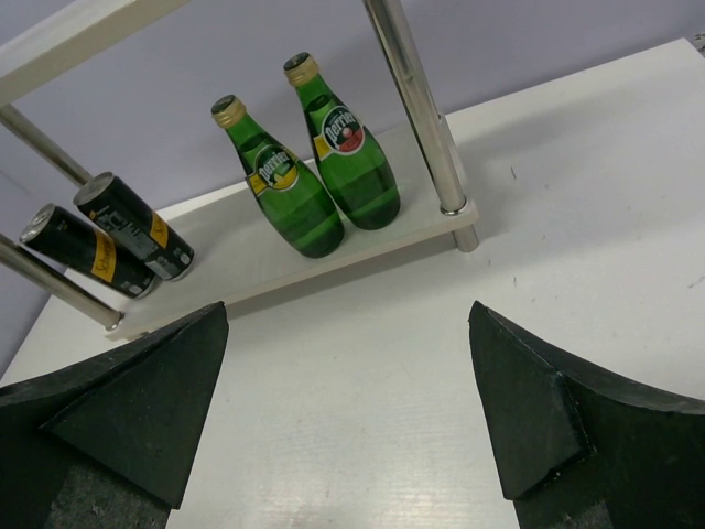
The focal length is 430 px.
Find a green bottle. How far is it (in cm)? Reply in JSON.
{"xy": [294, 203], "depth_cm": 42.1}
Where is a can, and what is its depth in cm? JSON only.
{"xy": [106, 201], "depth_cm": 47.2}
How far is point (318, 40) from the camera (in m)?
0.591
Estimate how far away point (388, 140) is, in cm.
56.5
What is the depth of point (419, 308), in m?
0.465
